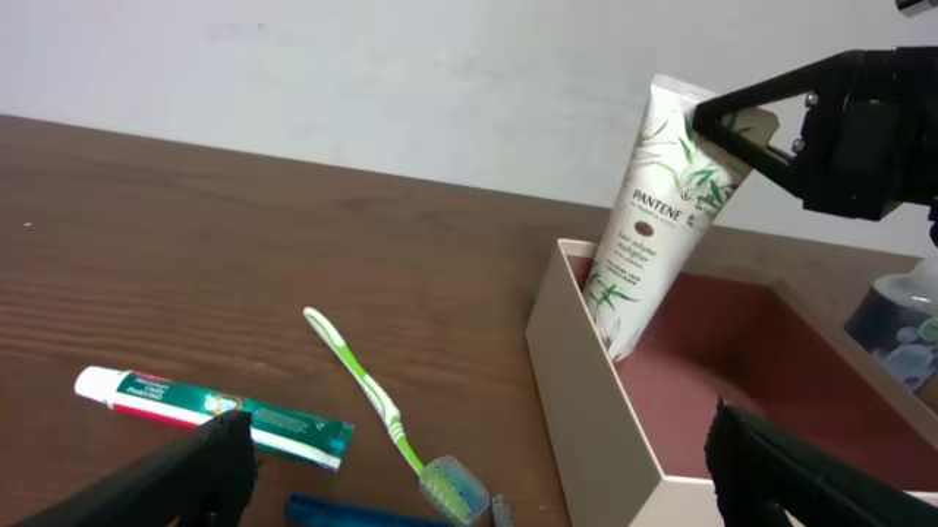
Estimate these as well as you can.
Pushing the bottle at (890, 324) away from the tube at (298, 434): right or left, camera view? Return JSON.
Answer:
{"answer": "right"}
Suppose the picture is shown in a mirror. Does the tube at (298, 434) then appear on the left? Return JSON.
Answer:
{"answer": "no"}
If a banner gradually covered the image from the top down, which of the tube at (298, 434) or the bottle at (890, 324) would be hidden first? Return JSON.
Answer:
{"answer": "the bottle"}
